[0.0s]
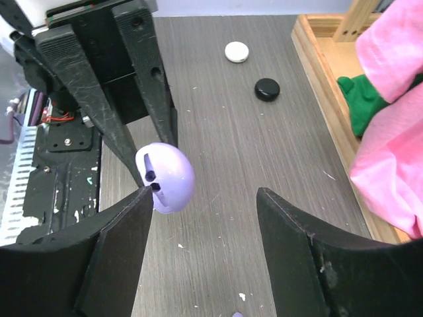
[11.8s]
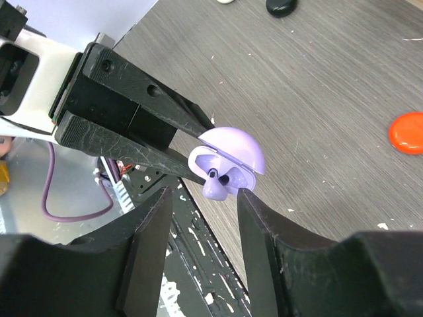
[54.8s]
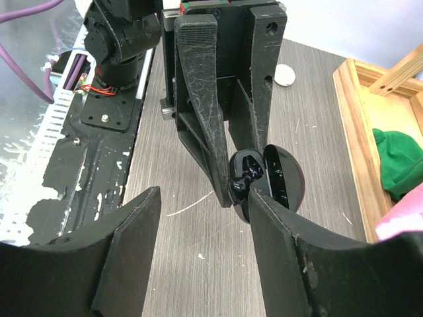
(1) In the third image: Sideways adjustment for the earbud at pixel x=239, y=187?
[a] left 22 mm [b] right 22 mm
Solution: [b]
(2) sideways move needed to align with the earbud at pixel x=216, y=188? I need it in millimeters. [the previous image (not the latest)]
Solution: right 8 mm
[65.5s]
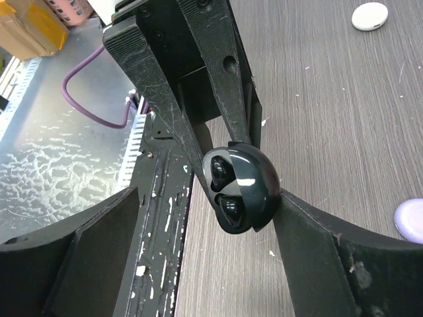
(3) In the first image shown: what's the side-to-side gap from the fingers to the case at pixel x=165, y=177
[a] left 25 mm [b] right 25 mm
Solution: [a]
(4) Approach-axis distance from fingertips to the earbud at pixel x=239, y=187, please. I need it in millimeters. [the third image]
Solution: 9 mm
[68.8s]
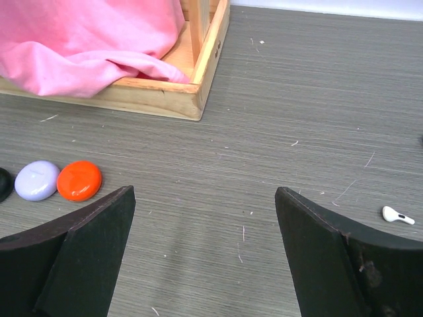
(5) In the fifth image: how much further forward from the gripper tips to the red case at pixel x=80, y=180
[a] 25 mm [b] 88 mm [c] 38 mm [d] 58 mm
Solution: [b]
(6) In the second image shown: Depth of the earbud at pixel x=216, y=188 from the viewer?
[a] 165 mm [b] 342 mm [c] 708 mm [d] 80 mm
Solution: [a]
